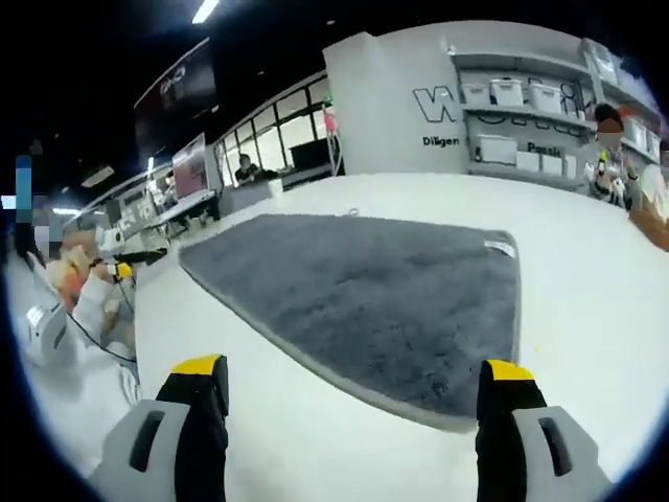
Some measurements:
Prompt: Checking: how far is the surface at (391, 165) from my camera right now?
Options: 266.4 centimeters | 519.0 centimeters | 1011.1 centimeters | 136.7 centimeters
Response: 266.4 centimeters

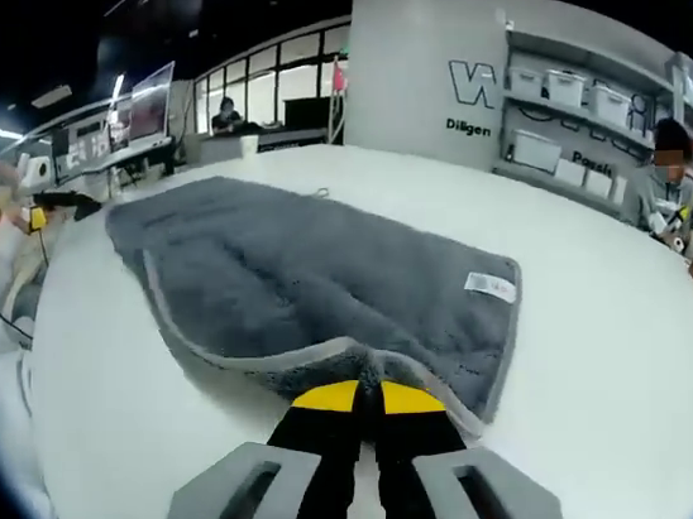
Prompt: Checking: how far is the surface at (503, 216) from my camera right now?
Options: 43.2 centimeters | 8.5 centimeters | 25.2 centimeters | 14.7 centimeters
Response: 43.2 centimeters

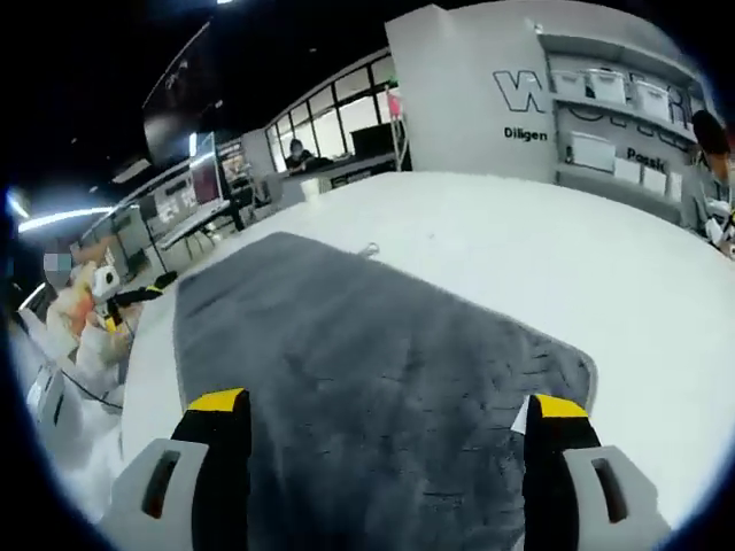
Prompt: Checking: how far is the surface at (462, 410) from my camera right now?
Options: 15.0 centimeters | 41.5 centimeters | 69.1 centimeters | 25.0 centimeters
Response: 15.0 centimeters

